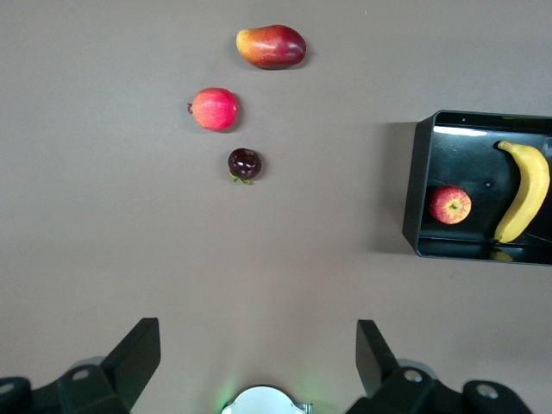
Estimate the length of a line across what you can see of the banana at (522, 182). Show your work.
True span ≈ 16.0 cm
Edges: (521, 233), (524, 145)
Apparent span = √((524 - 521)² + (233 - 145)²) = 88 px
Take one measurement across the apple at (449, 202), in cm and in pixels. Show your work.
True span ≈ 6.6 cm
Edges: (443, 222), (455, 186)
Apparent span = √((455 - 443)² + (222 - 186)²) = 38 px
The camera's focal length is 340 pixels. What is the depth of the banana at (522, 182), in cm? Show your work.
Depth = focal length · true span / apparent span = 340 · 16.0 / 88 = 61.8 cm
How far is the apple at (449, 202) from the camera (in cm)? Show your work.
Depth = focal length · true span / apparent span = 340 · 6.6 / 38 = 59.1 cm
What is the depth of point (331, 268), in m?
0.680
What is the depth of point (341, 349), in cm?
71.1
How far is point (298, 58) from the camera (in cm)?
57.7
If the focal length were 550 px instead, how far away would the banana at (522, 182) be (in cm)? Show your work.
Depth = focal length · true span / apparent span = 550 · 16.0 / 88 = 100.0 cm
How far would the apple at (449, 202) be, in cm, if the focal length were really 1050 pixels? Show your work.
Depth = focal length · true span / apparent span = 1050 · 6.6 / 38 = 182.4 cm
